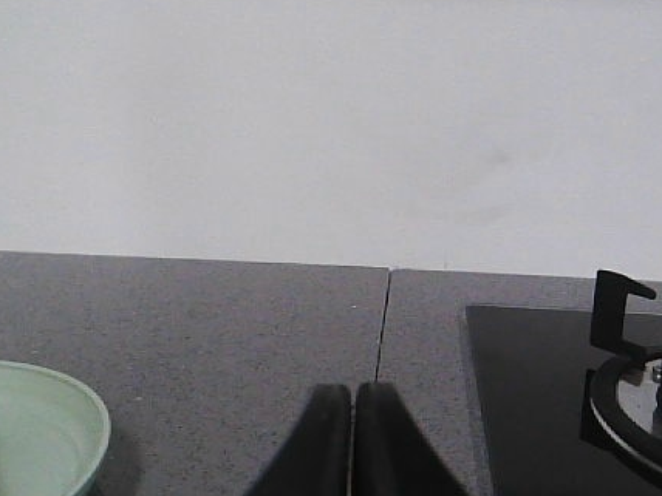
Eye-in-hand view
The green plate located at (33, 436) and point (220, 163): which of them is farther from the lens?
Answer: point (220, 163)
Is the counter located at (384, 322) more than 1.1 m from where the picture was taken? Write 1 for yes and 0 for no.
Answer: 0
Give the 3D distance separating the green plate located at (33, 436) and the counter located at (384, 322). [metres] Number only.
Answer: 0.241
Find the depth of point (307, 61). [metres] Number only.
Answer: 0.633
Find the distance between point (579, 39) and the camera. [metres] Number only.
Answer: 0.601
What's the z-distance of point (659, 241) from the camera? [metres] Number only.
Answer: 0.635
